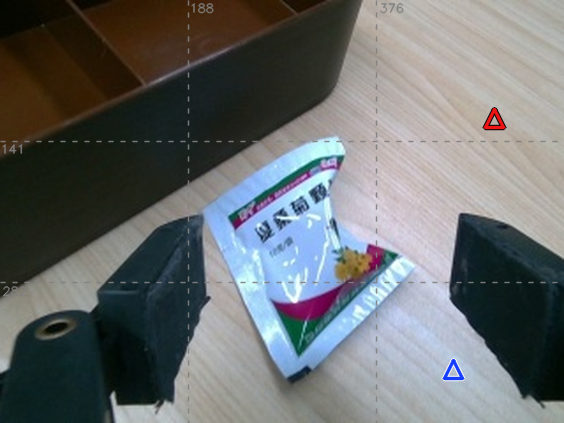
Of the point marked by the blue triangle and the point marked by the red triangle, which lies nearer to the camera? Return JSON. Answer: {"result": "point marked by the blue triangle"}
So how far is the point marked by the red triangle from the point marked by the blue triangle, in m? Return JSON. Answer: {"result_m": 0.147}
